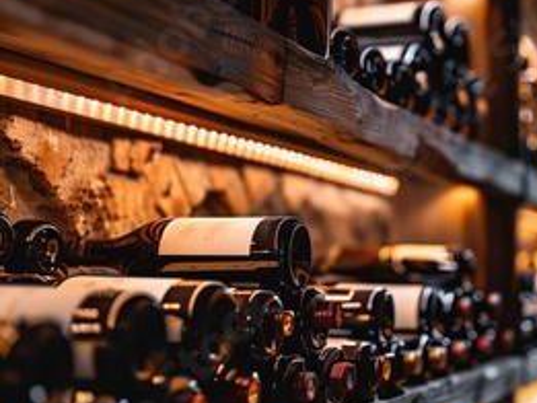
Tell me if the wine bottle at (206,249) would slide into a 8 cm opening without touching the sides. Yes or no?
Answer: yes
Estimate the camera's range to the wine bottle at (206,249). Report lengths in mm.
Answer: Depth: 1388 mm.
